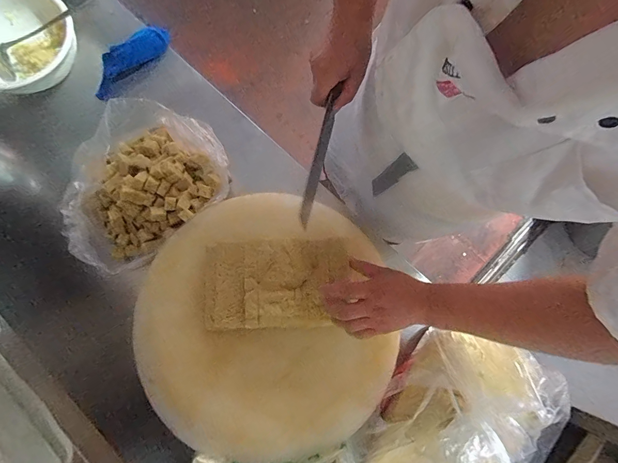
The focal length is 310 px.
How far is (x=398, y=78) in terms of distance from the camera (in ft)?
1.086

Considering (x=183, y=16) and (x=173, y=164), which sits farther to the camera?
(x=183, y=16)

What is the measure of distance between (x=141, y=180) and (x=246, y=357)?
14.93 inches

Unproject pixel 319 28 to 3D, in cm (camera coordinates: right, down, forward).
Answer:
(5.4, -109.9, 168.9)

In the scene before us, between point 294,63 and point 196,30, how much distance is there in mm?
559

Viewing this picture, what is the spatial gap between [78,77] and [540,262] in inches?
70.78

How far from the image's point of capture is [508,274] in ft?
4.638

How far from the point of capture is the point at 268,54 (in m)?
1.682

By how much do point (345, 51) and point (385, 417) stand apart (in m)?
0.589

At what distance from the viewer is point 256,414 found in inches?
21.11

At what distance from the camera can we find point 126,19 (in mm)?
803

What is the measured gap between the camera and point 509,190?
1.052 feet

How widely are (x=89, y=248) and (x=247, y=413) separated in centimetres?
39.4

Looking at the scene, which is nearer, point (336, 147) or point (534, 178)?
point (534, 178)

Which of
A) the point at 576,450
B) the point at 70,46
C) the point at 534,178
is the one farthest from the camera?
the point at 70,46

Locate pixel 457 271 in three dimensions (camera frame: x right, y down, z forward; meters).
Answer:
(0.682, 0.185, 1.441)

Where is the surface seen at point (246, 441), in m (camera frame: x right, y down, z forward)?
(-0.105, 0.350, 0.523)

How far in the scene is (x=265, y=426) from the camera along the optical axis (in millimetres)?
532

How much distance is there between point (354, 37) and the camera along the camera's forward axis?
445mm

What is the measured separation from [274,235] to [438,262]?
112.7 centimetres

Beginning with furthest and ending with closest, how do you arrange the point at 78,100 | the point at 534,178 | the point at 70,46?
the point at 78,100
the point at 70,46
the point at 534,178

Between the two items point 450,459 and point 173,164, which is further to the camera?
point 173,164

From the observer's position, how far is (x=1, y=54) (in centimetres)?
67.0
